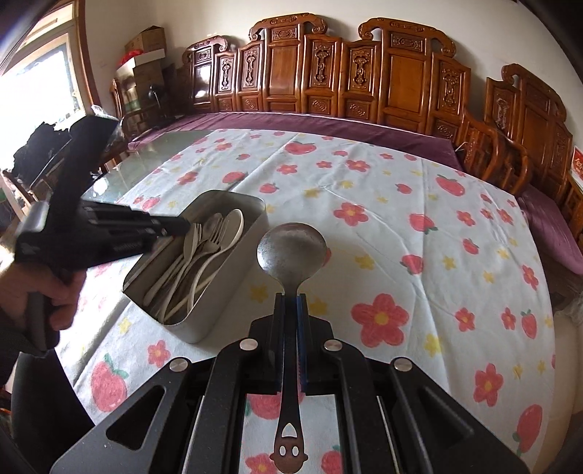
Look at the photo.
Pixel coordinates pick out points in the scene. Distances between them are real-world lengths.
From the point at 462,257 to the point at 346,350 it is 319 mm.
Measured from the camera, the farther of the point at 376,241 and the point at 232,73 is the point at 232,73.
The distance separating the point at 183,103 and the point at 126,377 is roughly 1989 mm.
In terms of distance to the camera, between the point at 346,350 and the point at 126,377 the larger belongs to the point at 126,377.
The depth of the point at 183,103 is 1451 mm.
